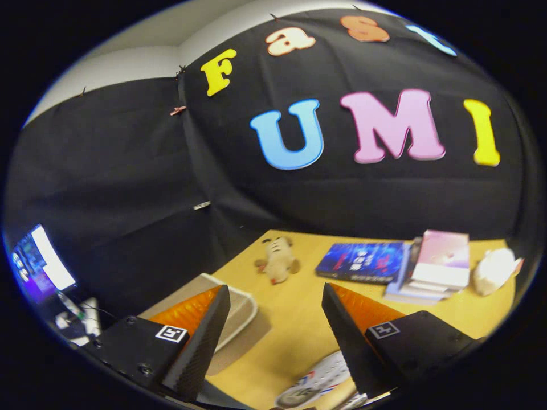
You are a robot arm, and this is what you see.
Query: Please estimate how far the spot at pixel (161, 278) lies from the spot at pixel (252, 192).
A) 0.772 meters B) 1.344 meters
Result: A
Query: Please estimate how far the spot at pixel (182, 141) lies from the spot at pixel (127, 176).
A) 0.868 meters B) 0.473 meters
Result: B
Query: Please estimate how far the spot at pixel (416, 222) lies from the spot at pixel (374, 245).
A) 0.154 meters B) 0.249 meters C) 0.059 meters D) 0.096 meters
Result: B
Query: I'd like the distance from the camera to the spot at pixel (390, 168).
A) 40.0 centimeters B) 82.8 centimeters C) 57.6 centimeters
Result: C
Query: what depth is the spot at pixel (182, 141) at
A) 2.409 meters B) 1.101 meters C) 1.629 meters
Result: B
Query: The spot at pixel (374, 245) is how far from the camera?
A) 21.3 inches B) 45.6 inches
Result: A
